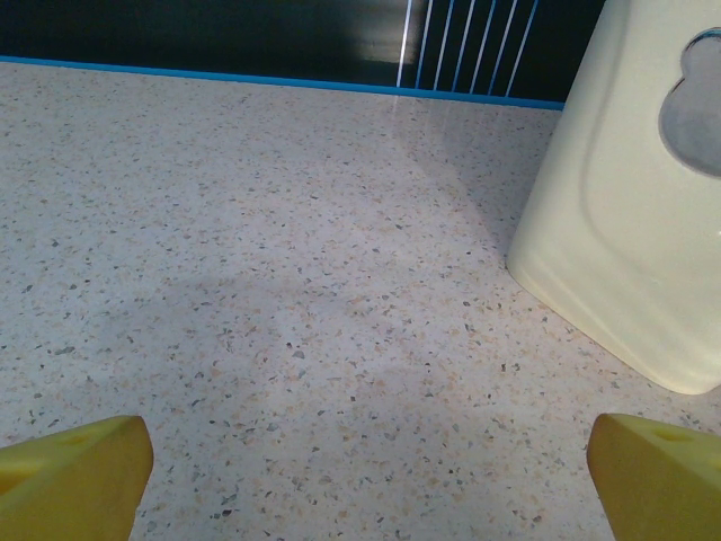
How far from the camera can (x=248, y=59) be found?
1.375 ft

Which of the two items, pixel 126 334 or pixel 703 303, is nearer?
pixel 703 303

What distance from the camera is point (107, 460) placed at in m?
0.08

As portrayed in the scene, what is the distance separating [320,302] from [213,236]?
77mm

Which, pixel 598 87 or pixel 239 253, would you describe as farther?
pixel 239 253

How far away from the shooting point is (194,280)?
8.85 inches

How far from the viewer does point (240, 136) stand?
32.5 cm

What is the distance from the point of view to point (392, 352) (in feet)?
0.67

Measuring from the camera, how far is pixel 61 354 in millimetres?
189

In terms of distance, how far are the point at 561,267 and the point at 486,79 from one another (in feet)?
0.95

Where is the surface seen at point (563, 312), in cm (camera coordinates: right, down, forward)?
(10.4, 1.9, 22.6)

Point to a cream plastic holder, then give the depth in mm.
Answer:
[631, 203], 174 mm

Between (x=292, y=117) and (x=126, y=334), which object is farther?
(x=292, y=117)

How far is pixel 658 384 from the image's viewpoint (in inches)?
8.06

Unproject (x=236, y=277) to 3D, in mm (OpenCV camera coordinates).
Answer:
(-65, 1, 228)

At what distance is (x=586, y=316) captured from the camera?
21.6 cm

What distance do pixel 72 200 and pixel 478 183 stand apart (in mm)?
259
